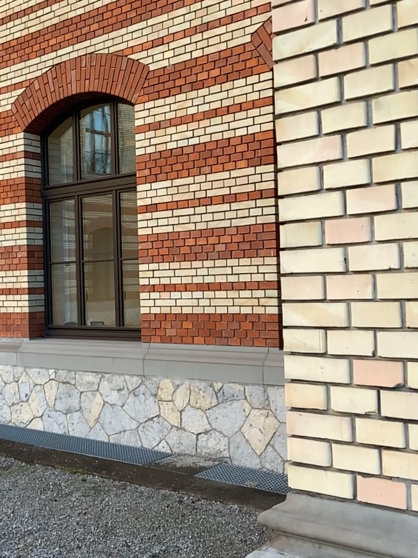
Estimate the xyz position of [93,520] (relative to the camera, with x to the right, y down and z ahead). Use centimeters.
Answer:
(-75, 158, 474)

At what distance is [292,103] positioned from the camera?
6.20ft

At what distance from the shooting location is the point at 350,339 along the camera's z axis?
5.94 ft

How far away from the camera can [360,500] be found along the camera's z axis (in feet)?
5.90

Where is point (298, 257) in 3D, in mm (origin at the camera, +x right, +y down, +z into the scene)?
(232, -56, 1891)

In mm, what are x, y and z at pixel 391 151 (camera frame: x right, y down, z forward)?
(427, -300, 1732)

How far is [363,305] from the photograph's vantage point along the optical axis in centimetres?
179

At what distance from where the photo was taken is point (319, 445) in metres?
1.87

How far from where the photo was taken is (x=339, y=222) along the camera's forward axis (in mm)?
1815

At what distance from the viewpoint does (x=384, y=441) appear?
176 cm

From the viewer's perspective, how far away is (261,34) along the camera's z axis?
244 centimetres

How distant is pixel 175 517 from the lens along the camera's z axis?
481 centimetres
